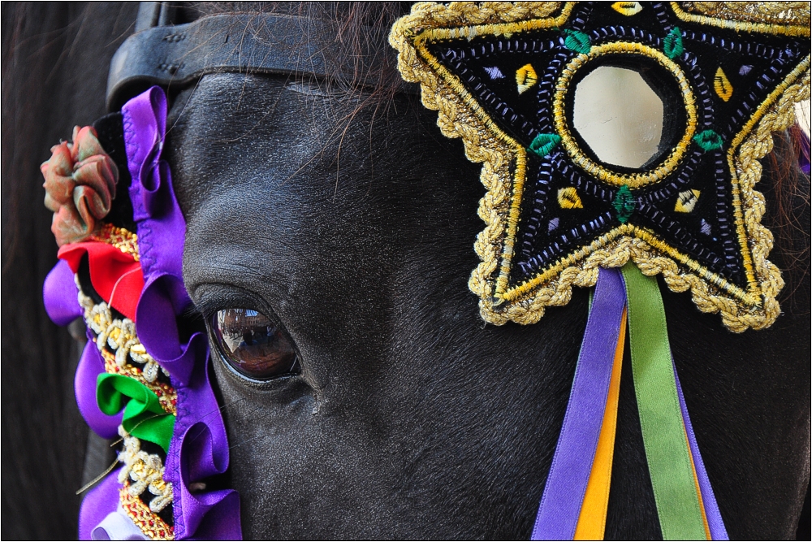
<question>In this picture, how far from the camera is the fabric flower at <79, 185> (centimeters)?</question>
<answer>About 53.8 centimeters from the camera.</answer>
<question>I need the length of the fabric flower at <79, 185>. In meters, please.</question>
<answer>My estimate is 0.050 meters.</answer>
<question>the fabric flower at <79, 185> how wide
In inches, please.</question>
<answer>1.2 inches, roughly.</answer>
